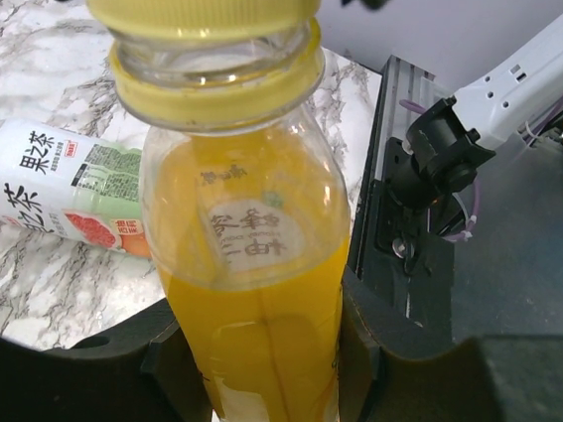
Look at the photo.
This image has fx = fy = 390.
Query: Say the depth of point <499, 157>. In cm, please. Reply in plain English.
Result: Looking through the camera, point <499, 157> is about 65.5 centimetres away.
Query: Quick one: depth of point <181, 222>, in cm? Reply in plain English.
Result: Point <181, 222> lies at roughly 7.4 centimetres from the camera.
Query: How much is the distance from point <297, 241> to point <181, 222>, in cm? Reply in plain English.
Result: The 3D distance between point <297, 241> and point <181, 222> comes to 2.2 centimetres.
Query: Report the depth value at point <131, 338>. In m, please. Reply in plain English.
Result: Point <131, 338> is at a depth of 0.077 metres.
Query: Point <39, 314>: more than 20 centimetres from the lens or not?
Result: yes
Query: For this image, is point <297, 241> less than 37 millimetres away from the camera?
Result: no
